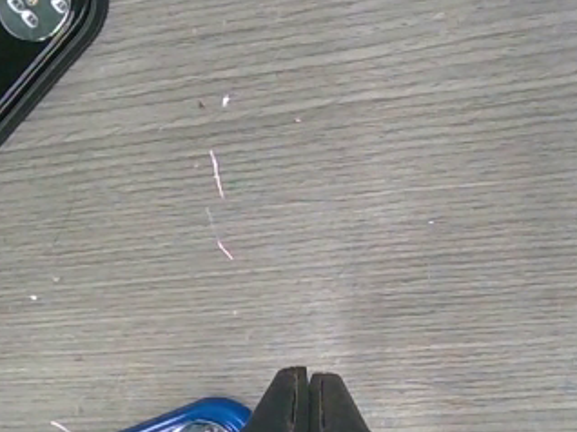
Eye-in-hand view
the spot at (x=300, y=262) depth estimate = 9.7 in
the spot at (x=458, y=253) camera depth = 9.2 in
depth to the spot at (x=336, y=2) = 9.6 in
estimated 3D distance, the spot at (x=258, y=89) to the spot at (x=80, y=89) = 2.6 in
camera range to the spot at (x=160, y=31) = 10.1 in
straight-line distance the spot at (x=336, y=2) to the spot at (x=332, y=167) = 2.1 in
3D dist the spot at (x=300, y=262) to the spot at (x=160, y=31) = 3.7 in
